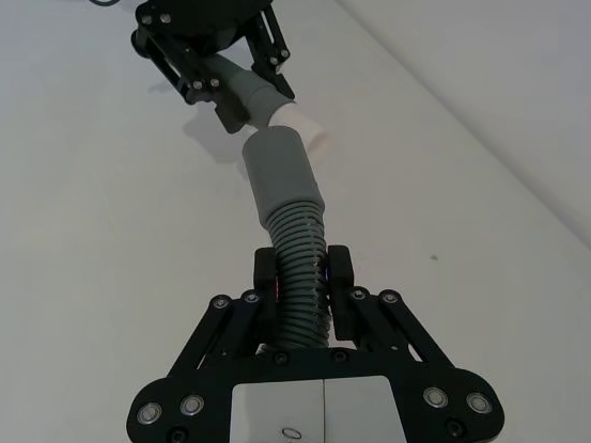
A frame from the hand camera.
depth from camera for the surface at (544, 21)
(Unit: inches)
About 13.7 in.
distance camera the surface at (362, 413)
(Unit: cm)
About 10.5 cm from the camera.
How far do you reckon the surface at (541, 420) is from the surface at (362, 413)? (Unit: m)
Just about 0.234 m.
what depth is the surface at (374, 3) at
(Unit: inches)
It's 19.9 in away.
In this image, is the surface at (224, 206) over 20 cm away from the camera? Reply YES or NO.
YES
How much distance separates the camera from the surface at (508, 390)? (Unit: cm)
The camera is 28.3 cm from the surface at (508, 390).
